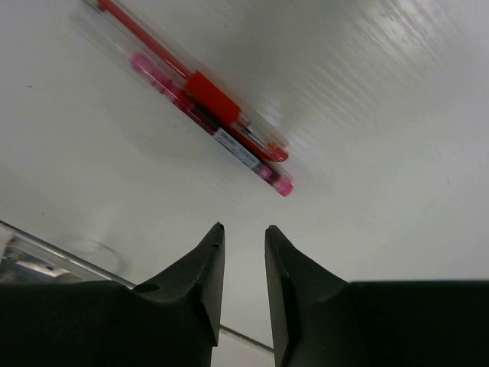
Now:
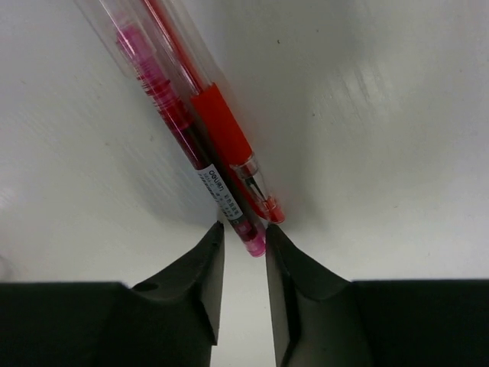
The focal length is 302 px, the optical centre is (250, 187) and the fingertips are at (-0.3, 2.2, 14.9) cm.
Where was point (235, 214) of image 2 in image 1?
[253, 162]
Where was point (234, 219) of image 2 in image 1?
[255, 167]
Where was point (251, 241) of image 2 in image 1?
[276, 182]
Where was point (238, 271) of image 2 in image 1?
[273, 211]
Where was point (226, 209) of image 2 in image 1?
[245, 160]
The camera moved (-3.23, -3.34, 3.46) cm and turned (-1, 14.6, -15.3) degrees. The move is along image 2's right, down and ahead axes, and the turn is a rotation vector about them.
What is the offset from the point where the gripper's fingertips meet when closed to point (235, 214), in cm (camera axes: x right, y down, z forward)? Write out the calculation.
Same point in image 1: (253, 162)
Lens distortion: small
Corrected for the turn = (253, 162) rotated by (1, -14.6, 15.3) degrees = (183, 147)
Disparity in y = 147 − 214 = -67 px
Pixels from centre = 147 − 187 = -40 px
Depth = (focal length × move down − pixels from centre × move ahead) / disparity = (302 × (-3.34) − (-40) × 3.46) / (-67) = (-1008.68 − (-138.4)) / (-67) = -870.28 / (-67) = 13.0 cm
Right of the camera = (x − centre x) × depth / focal length = (235 − 250) × 13.0 / 302 = -0.6 cm
Down from the camera = (y − centre y) × depth / focal length = (214 − 187) × 13.0 / 302 = 1.2 cm
From the fingertips = (right, down, depth) − fingertips = (-0.6, 1.2, 13.0) − (-0.3, 2.2, 14.9) = (-0.3, -1.0, -1.9) cm
Is that point where the fingertips would close? no
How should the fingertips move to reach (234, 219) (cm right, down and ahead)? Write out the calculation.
Same point in image 1: (255, 167)
Lens distortion: small
Corrected for the turn = (255, 167) rotated by (1, -14.6, 15.3) degrees = (184, 153)
Disparity in y = 153 − 219 = -66 px
Pixels from centre = 153 − 187 = -34 px
Depth = (focal length × move down − pixels from centre × move ahead) / disparity = (302 × (-3.34) − (-34) × 3.46) / (-66) = (-1008.68 − (-117.64)) / (-66) = -891.04 / (-66) = 13.5 cm
Right of the camera = (x − centre x) × depth / focal length = (234 − 250) × 13.5 / 302 = -0.7 cm
Down from the camera = (y − centre y) × depth / focal length = (219 − 187) × 13.5 / 302 = 1.4 cm
From the fingertips = (right, down, depth) − fingertips = (-0.7, 1.4, 13.5) − (-0.3, 2.2, 14.9) = (-0.4, -0.8, -1.4) cm
Is that point where the fingertips would close? maybe
